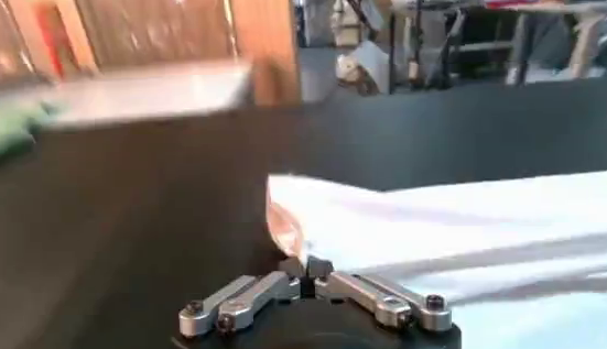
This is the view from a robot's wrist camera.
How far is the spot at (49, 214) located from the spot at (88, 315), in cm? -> ~18.4 cm
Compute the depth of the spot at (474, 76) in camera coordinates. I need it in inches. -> It's 147.6 in away.
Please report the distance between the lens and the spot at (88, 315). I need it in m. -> The depth is 0.229 m.
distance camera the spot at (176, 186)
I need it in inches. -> It's about 15.3 in away.
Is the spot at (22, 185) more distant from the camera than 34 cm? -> Yes.
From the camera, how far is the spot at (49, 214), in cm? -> 35.8 cm or so.
